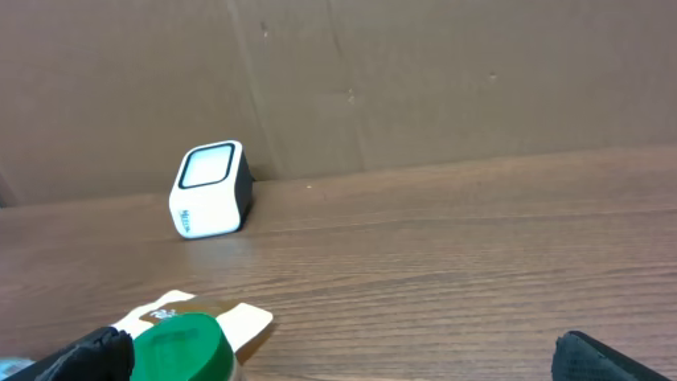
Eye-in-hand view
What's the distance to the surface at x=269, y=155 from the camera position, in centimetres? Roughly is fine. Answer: It's roughly 70 centimetres from the lens.
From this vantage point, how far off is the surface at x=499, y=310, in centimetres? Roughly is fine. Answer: Its depth is about 35 centimetres.
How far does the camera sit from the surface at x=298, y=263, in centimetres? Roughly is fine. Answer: The surface at x=298, y=263 sits about 47 centimetres away.
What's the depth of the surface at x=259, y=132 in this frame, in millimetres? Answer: Depth: 688 millimetres.
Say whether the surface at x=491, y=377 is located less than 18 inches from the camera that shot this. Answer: Yes.
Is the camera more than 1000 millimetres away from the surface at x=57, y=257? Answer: No.
